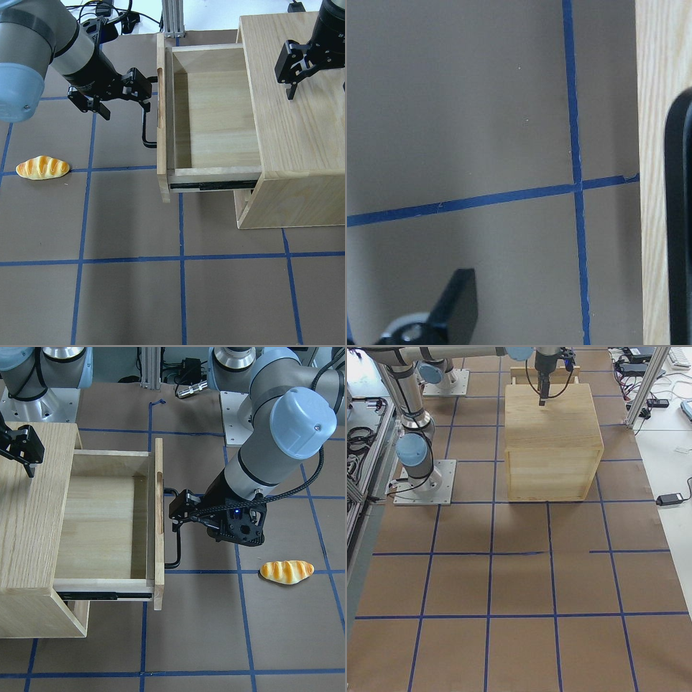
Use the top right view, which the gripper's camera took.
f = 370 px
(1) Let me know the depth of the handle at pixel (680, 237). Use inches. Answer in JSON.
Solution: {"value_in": 5}
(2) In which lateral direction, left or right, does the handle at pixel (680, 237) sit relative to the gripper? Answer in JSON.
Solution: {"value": "right"}
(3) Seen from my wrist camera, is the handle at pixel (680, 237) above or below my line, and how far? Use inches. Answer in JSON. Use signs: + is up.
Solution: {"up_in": 1}
